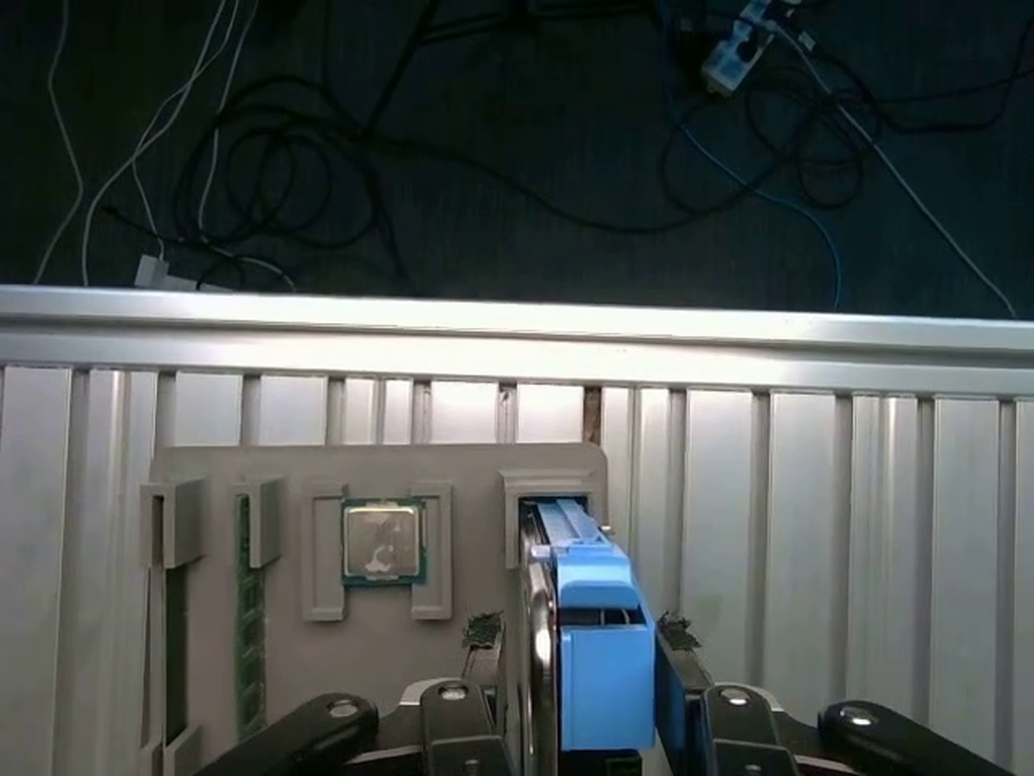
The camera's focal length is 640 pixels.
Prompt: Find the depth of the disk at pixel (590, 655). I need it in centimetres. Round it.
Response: 14

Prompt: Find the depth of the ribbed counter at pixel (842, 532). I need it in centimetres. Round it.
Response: 30

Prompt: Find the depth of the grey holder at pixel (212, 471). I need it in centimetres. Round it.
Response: 29

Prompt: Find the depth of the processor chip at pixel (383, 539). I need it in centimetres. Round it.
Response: 28

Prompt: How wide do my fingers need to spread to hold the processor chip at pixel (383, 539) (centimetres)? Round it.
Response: 4

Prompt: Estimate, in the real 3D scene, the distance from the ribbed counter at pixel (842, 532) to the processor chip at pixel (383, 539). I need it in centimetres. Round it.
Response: 21

